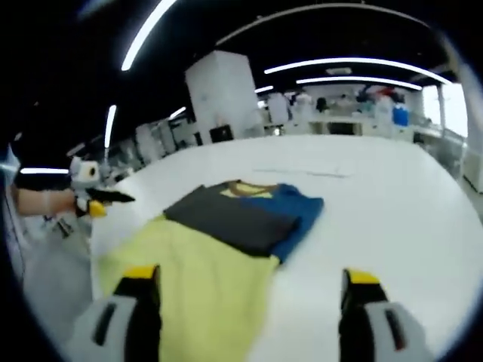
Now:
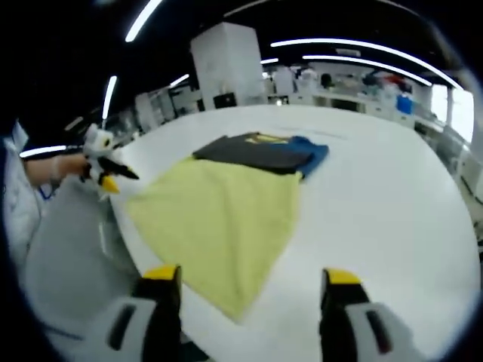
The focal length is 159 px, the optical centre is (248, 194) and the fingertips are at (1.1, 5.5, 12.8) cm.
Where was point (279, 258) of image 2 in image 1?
out of view
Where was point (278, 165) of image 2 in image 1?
[249, 242]
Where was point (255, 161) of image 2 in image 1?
[224, 232]
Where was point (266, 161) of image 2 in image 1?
[237, 233]
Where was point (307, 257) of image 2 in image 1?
out of view
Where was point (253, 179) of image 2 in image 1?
[220, 262]
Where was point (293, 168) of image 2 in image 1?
[269, 248]
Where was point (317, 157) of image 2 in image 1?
[305, 221]
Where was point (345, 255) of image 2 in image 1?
out of view
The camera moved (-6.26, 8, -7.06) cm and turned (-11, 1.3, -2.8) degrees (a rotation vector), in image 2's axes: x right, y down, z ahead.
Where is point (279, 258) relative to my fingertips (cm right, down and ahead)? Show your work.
Match in image 1: out of view, so can't triangulate
Estimated depth ≈ 16.3 cm
Right of the camera ≈ 3.4 cm
Down from the camera ≈ 7.1 cm
Offset = (right, down, depth) − fingertips = (3.4, 7.1, 16.3) − (1.1, 5.5, 12.8) = (2.3, 1.6, 3.5) cm
Between the fingers? no
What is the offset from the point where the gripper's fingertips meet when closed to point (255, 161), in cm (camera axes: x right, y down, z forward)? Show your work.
Match in image 1: (224, 232)
Lens distortion: small
With the camera's turn undone = (224, 232) rotated by (11, -1.3, 2.8) degrees = (220, 200)
Parallax in y = 200 − 161 = 39 px
Pixels from centre = 200 − 194 = 6 px
Depth = (focal length × move down − pixels from centre × move ahead) ÷ parallax = (159 × 8 − 6 × (-7.06)) ÷ 39 = (1272 − (-42.36)) ÷ 39 = 1314.36 ÷ 39 = 33.7 cm
Right of the camera ≈ 1.5 cm
Down from the camera ≈ -7.2 cm
Offset = (right, down, depth) − fingertips = (1.5, -7.2, 33.7) − (1.1, 5.5, 12.8) = (0.4, -12.7, 20.9) cm
Between the fingers? no
